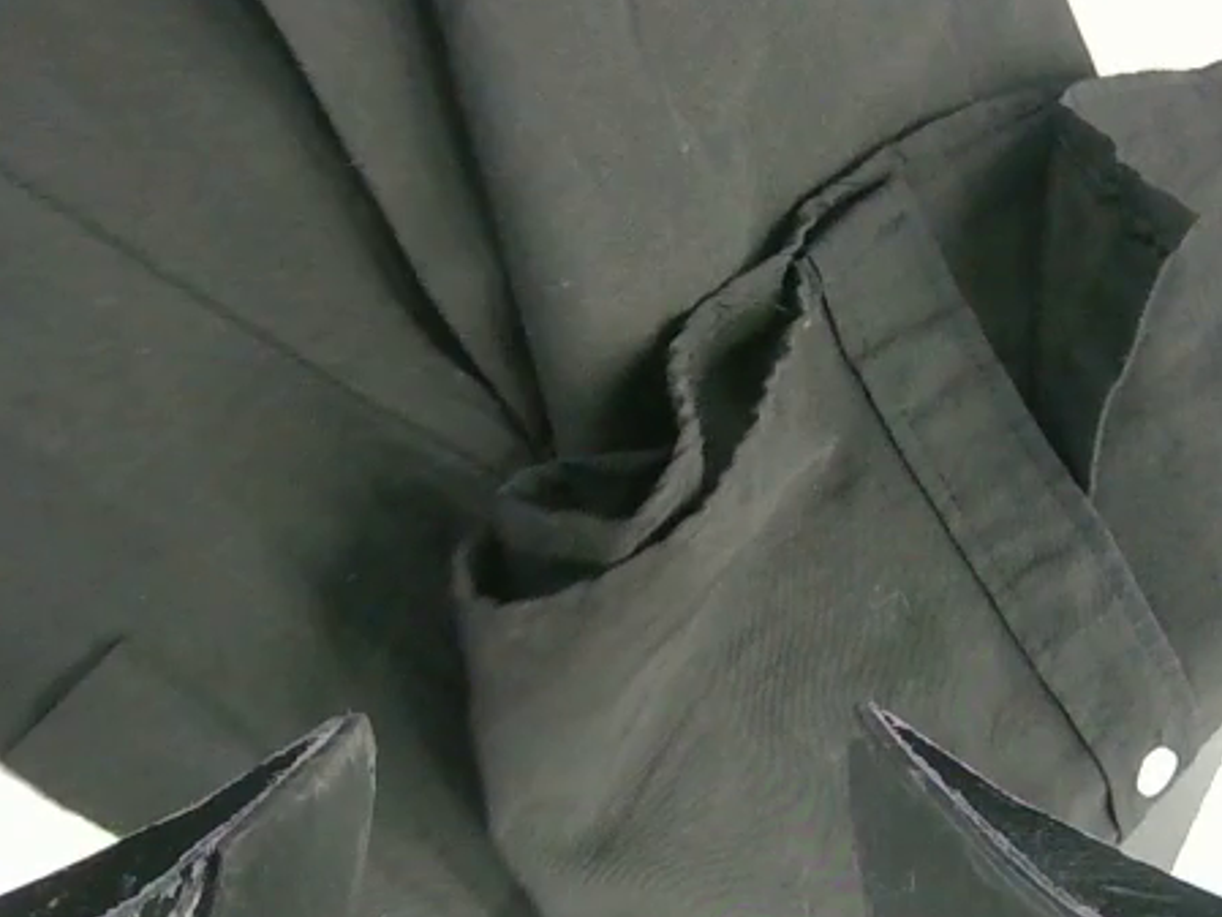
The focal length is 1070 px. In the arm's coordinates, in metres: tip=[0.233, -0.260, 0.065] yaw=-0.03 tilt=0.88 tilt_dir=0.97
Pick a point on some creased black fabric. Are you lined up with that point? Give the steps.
Creased black fabric: pixel (766, 496)
Spot straight below the gripper: (543, 713)
Error right in the image: about 0.047 m
Error up in the image: about 0.031 m
Image right, in the arm's axes = (cos(yaw), sin(yaw)) = (cos(-0.03), sin(-0.03)) = (1.000, -0.030)
Image up, in the arm's axes = (-sin(yaw), cos(yaw)) = (0.030, 1.000)
Move = error right * image right + error up * image up = 0.047 * (1.000, -0.030) + 0.031 * (0.030, 1.000) = (0.048, 0.030) m
Target = tip + move = (0.233, -0.260) + (0.048, 0.030) = (0.281, -0.230) m
Length of the move = sqrt(0.048^2 + 0.030^2) = 0.057 m
Lined up (within 0.02 m)? 0.057 >= 0.02, so no
